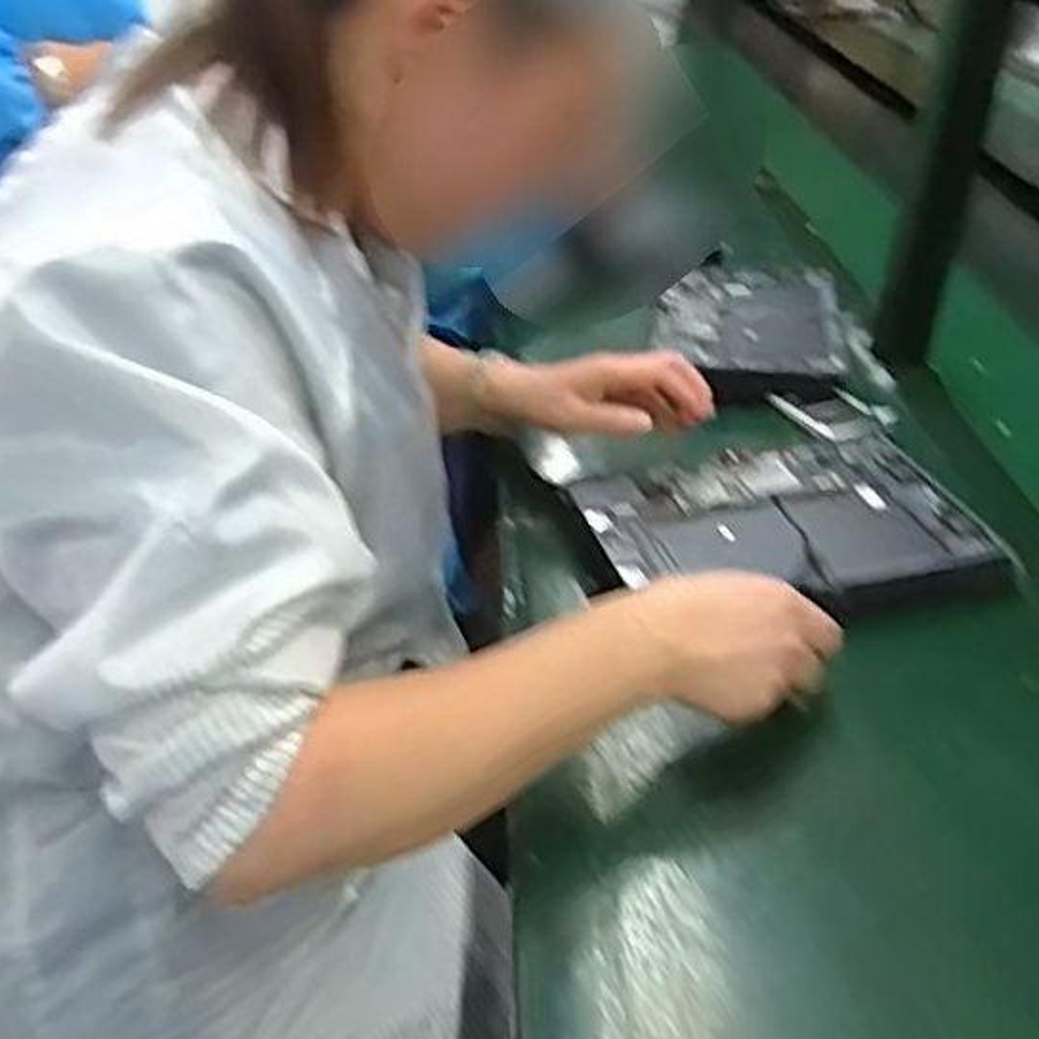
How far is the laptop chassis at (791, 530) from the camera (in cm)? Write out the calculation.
Edge pixels: (582, 556), (968, 512)
Real span ≈ 26.9 cm
Span in pixels = √((968 - 582)² + (556 - 512)²) = 388 px
Focal length ≈ 1070 px
Depth = focal length × real span / span in pixels = 1070 × 26.9 / 388 = 74.2 cm
